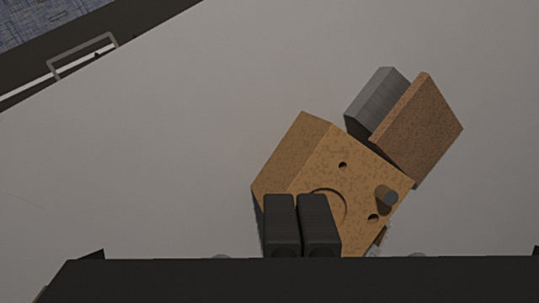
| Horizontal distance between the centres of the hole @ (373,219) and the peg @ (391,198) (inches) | 0.8 |
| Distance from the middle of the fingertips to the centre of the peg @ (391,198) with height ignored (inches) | 3.6 |
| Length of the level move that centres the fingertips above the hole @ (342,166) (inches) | 2.4 |
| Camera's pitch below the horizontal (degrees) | 73 |
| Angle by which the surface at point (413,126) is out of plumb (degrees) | 67 |
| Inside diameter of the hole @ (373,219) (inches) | 0.3 |
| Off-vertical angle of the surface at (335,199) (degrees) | 89 |
